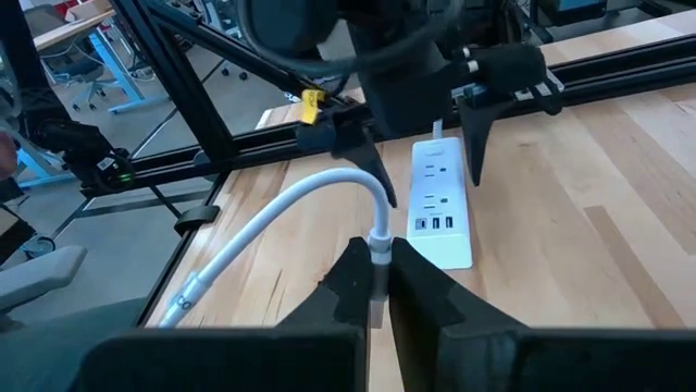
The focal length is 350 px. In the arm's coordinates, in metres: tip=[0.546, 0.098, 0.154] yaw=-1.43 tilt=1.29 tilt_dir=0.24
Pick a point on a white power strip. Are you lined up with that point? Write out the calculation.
White power strip: pixel (438, 212)
Spot straight below the gripper: below the image
Gap right in the image ≈ 0.028 m
Gap up in the image ≈ 0.138 m
Image right, in the arm's axes = (cos(yaw), sin(yaw)) = (cos(-1.43), sin(-1.43)) = (0.140, -0.990)
Image up, in the arm's axes = (-sin(yaw), cos(yaw)) = (0.990, 0.140)
Move = gap right * image right + gap up * image up = 0.028 * (0.140, -0.990) + 0.138 * (0.990, 0.140) = (0.141, -0.008) m
New position = tip + move = (0.546, 0.098) + (0.141, -0.008) = (0.687, 0.090) m
Length of the move = sqrt(0.141^2 + (-0.008)^2) = 0.141 m
Lined up (within 0.02 m)? 0.141 >= 0.02, so no
